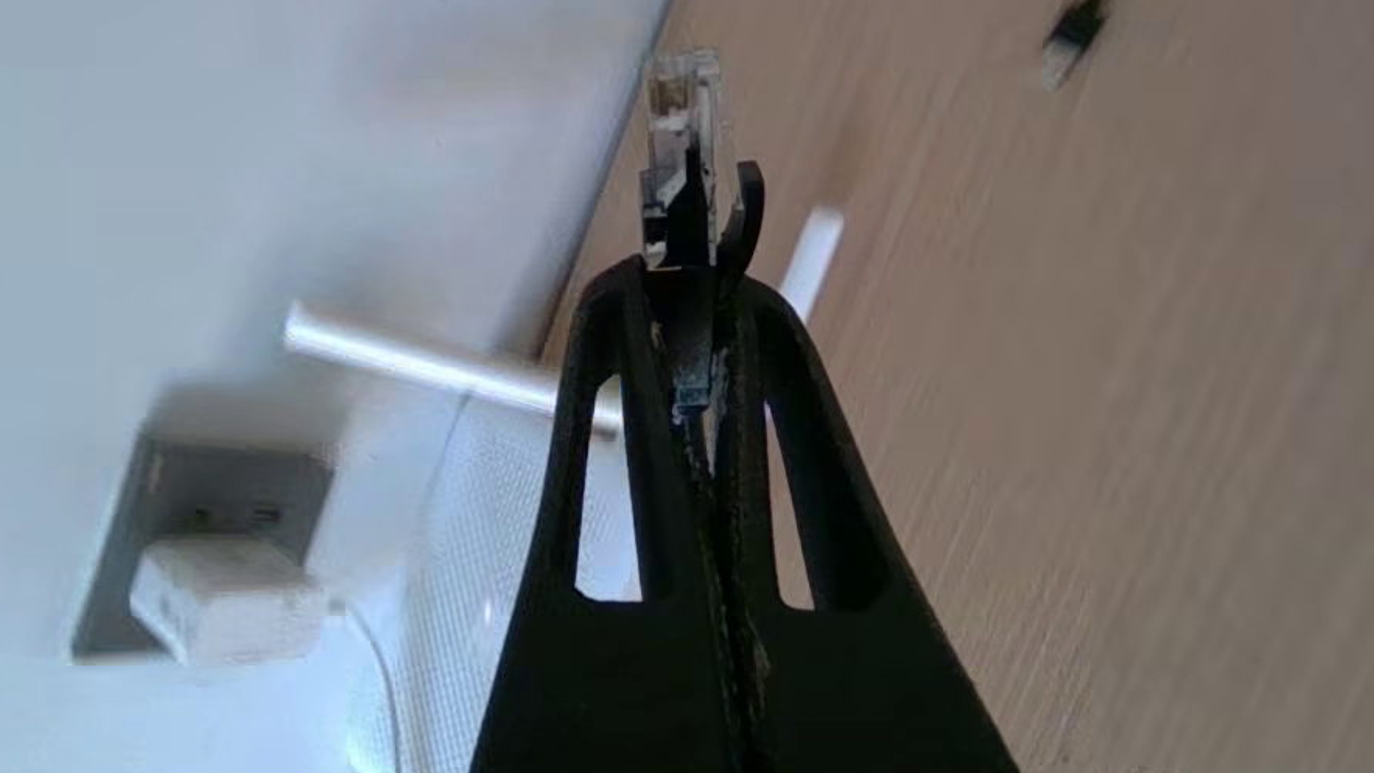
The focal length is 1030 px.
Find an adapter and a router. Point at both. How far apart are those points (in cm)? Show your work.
Adapter: pixel (226, 599), depth ~ 36.9 cm
Router: pixel (469, 549), depth ~ 46.8 cm
Gap in the image plane ~ 7.6 cm
Depth gap = 46.8 - 36.9 = 9.9 cm
Distance = sqrt(gap in the image plane**2 + depth gap**2) = sqrt(7.6**2 + 9.9**2) = 12.5 cm
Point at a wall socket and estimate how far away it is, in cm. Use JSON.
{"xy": [148, 503], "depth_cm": 38.4}
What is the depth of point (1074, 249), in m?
0.37
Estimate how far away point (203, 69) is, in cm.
34.8
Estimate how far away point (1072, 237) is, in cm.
36.8
